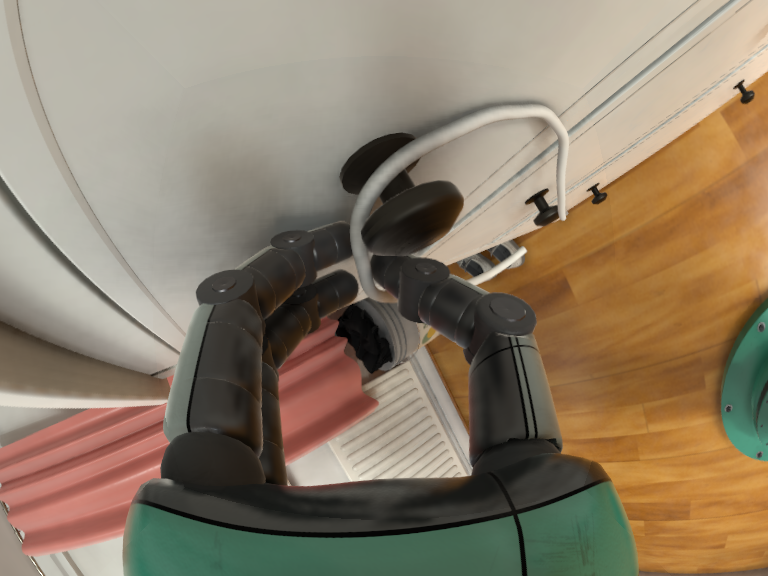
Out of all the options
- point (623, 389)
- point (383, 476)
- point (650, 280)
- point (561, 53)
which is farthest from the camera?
point (383, 476)

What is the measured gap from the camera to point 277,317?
99 mm

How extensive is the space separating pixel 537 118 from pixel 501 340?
3.91 inches

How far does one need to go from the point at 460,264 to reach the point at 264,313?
97.4 cm

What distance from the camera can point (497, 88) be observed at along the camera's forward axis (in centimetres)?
7.4

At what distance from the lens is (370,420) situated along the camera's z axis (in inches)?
43.78

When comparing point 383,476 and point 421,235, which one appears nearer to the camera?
point 421,235

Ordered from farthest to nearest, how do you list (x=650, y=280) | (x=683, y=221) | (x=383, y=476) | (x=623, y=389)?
(x=383, y=476) → (x=623, y=389) → (x=650, y=280) → (x=683, y=221)

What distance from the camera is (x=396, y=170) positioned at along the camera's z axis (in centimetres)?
8.1

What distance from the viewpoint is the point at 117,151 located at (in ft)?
0.116

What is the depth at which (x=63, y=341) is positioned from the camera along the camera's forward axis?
7.3 centimetres

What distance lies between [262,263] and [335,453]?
1143mm

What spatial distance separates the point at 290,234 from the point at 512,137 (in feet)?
0.343

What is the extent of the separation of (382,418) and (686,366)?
1.118 metres

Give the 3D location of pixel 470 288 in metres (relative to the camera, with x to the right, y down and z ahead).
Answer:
(0.029, 0.000, 0.096)

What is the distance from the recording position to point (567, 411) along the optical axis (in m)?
0.869

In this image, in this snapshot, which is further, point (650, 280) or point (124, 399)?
point (650, 280)

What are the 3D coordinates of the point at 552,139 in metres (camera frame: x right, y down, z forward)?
(0.098, -0.086, 0.137)

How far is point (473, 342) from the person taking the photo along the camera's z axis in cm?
8.9

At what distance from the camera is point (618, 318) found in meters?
0.656

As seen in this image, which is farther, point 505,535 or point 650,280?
point 650,280

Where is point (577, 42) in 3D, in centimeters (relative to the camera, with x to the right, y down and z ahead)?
(6.2, -7.9, 5.6)

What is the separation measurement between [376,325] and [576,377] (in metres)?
0.727
